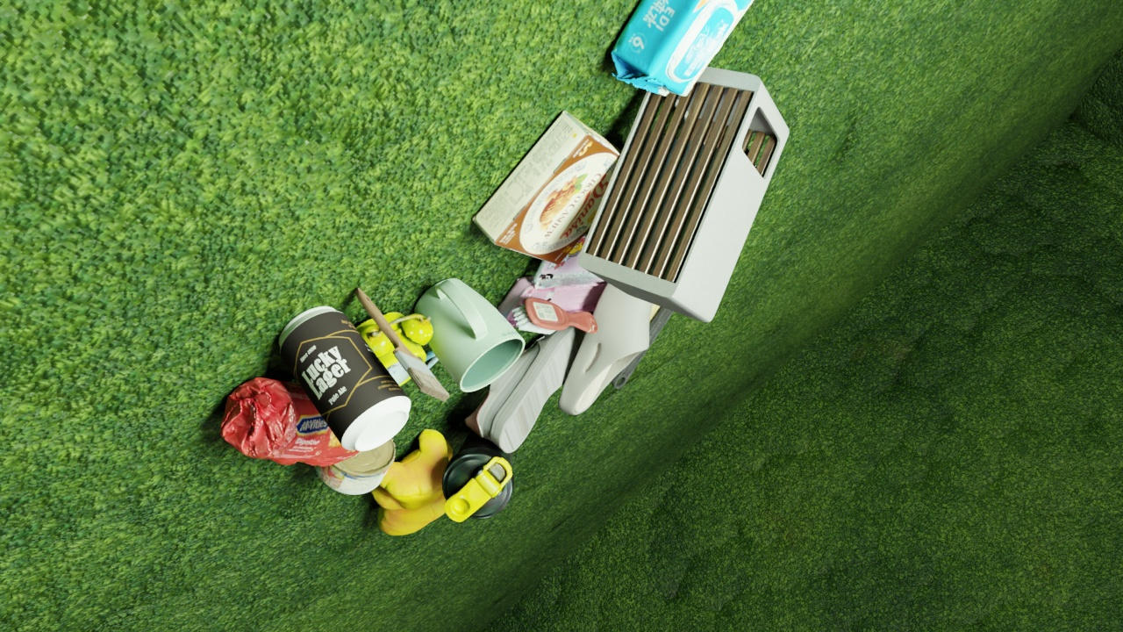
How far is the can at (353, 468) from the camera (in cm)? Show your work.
Edge pixels: (321, 479), (395, 450)
Actual span: about 9.3 cm
Apparent span = sqrt((395 - 321)^2 + (479 - 450)^2) = 79 px
Focal length: about 810 px
Distance from the camera = focal length * actual span / apparent span = 810 * 9.3 / 79 = 95.4 cm
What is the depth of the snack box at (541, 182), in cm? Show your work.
Edge pixels: (604, 137), (510, 250)
Actual span: about 15.3 cm
Apparent span = sqrt((604 - 510)^2 + (250 - 137)^2) = 147 px
Distance from the camera = focal length * actual span / apparent span = 810 * 15.3 / 147 = 84.3 cm
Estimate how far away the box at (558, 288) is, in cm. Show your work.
Edge pixels: (518, 329), (590, 272)
Actual span: about 11.9 cm
Apparent span = sqrt((590 - 518)^2 + (329 - 272)^2) = 92 px
Distance from the camera = focal length * actual span / apparent span = 810 * 11.9 / 92 = 104.8 cm
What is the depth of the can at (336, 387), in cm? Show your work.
Edge pixels: (300, 313), (389, 440)
Actual span: about 14.3 cm
Apparent span = sqrt((389 - 300)^2 + (440 - 313)^2) = 155 px
Distance from the camera = focal length * actual span / apparent span = 810 * 14.3 / 155 = 74.7 cm
